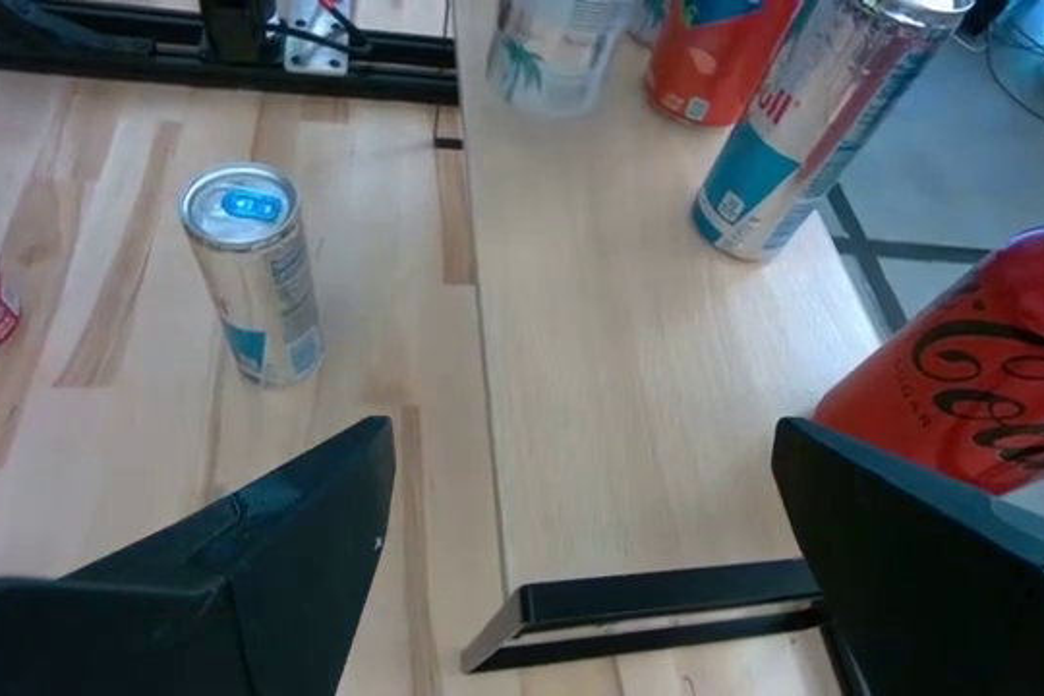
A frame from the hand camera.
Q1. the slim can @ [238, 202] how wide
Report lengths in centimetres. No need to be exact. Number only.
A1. 5

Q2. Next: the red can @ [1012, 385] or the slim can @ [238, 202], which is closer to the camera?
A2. red can

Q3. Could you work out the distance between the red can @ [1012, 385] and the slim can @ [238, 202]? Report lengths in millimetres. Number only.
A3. 308

